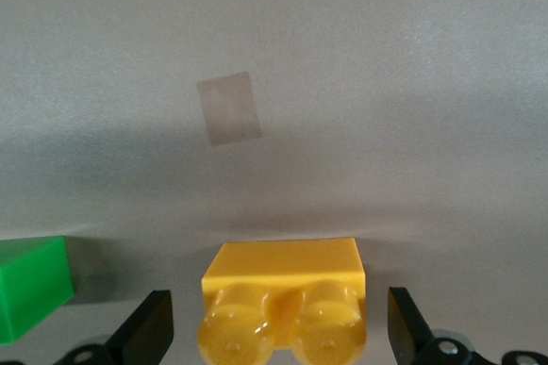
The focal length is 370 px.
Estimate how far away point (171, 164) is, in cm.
16.8
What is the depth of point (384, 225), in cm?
17.2
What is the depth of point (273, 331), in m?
0.126
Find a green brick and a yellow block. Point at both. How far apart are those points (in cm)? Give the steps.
Green brick: pixel (33, 285), depth ≈ 15.1 cm
Yellow block: pixel (283, 300), depth ≈ 13.7 cm
Difference in the image plane ≈ 10.5 cm
Depth difference = 15.1 − 13.7 = 1.4 cm
Distance = √(difference in the image plane² + depth difference²) = √(10.5² + 1.4²) = 10.6 cm
